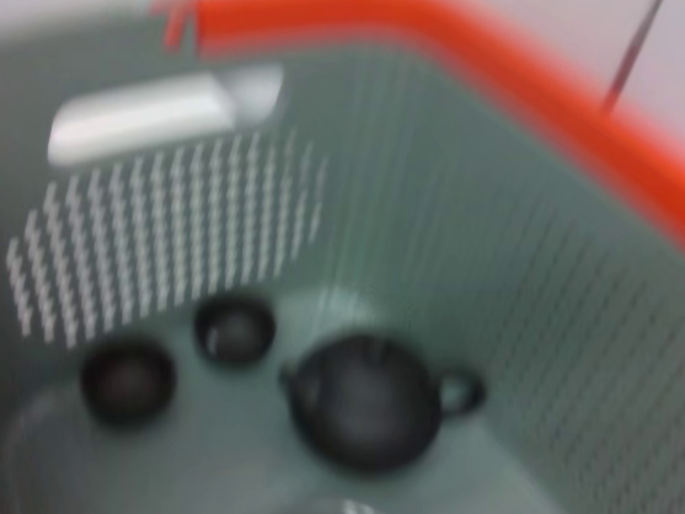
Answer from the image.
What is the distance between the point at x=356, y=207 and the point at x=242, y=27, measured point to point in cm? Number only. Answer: 14.3
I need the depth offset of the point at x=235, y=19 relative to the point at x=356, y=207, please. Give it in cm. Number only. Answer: -11.6
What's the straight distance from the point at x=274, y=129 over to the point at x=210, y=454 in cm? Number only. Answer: 16.8
